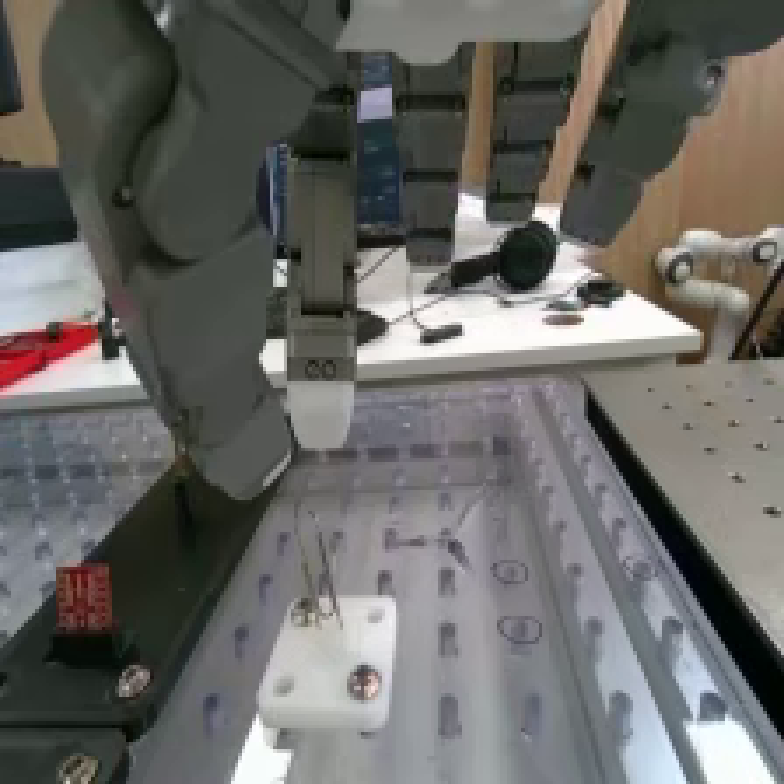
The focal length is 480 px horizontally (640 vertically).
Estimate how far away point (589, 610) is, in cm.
16.9
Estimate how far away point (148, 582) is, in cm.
19.5
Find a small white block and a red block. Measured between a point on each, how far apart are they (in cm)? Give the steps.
Small white block: pixel (327, 673), depth ~ 14.9 cm
Red block: pixel (85, 596), depth ~ 16.5 cm
Offset in the image plane ~ 8.7 cm
Depth offset = 16.5 - 14.9 = 1.6 cm
Distance = sqrt(offset in the image plane**2 + depth offset**2) = sqrt(8.7**2 + 1.6**2) = 8.8 cm
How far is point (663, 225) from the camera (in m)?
2.338
